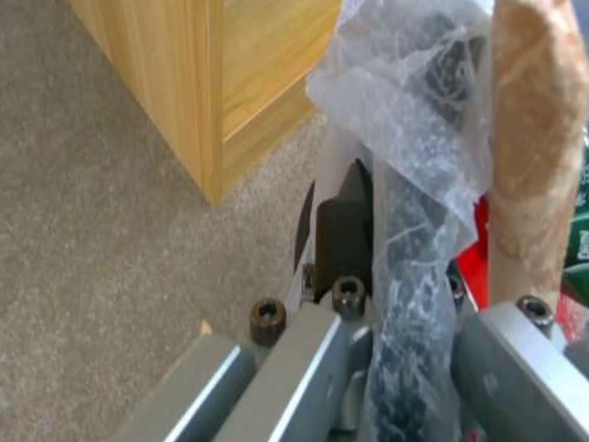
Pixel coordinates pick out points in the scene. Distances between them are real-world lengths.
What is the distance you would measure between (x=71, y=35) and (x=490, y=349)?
63.1 cm

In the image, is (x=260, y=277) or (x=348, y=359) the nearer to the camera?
(x=348, y=359)

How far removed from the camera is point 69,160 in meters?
0.507

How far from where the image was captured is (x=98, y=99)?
54.1cm

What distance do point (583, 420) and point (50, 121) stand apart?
0.586 metres

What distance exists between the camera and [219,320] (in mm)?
467

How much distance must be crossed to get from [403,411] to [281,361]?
0.034 metres

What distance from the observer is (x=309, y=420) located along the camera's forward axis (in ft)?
0.257

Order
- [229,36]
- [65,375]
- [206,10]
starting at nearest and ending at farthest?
1. [206,10]
2. [65,375]
3. [229,36]

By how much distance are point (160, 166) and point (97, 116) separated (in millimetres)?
96

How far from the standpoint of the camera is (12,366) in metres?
0.424

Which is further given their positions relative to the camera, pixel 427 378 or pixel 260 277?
pixel 260 277

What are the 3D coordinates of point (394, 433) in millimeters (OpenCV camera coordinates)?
(24, 37, 94)

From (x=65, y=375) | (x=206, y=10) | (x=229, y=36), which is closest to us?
(x=206, y=10)

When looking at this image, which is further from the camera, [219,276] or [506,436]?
[219,276]

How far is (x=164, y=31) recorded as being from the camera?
38.3cm

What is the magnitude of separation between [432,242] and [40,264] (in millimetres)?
475

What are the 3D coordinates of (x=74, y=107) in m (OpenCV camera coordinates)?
(-0.276, -0.108, 0.531)

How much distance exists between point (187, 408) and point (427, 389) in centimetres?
5.4

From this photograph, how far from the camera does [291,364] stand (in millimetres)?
80

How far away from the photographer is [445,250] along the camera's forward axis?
9.9cm

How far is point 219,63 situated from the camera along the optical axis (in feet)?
1.165

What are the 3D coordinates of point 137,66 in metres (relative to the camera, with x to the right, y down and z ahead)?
(-0.185, -0.137, 0.489)
